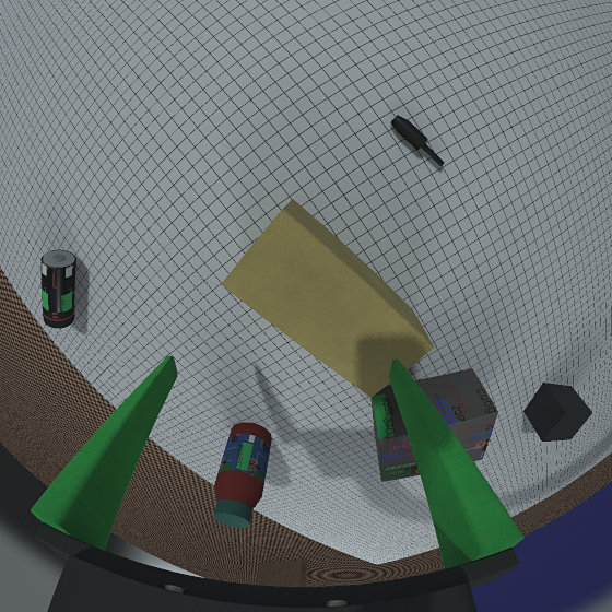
Operator: Camera-to-battery at <58, 287> range?
a) 18.2 cm
b) 37.8 cm
Robot: a
Operator: Let me know the depth of point <40, 313>.
a) 49.1 cm
b) 22.8 cm
c) 10.6 cm
Robot: b
Operator: Going by depth from the camera, is the plug at <414, 137> the nearer one relative to point <443, 306>?
a) Yes
b) No
Robot: a
